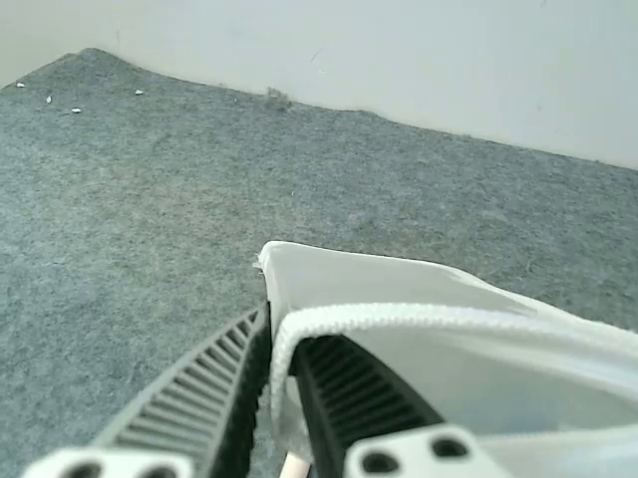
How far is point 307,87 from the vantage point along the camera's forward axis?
0.532 meters

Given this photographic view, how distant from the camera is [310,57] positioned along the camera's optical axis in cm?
50.9

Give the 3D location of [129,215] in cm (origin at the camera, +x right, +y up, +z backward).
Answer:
(-15.8, 2.3, -37.6)

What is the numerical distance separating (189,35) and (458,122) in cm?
34.2

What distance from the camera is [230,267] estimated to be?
348 millimetres

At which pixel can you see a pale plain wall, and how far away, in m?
(449, 60), 0.466 m

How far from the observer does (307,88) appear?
53.3cm

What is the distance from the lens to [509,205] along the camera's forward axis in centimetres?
41.8

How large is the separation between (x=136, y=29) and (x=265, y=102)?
0.213m

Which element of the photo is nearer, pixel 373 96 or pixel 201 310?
pixel 201 310

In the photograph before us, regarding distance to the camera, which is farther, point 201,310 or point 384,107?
point 384,107

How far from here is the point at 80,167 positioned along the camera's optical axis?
16.47 inches

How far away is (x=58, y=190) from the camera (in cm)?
39.1

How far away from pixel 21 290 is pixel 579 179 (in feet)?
1.599

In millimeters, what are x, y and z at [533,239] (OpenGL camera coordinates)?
(186, 3, -388)

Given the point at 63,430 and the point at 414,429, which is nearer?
the point at 414,429

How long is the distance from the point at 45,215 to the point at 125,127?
14.8 cm

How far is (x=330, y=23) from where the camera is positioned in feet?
1.569
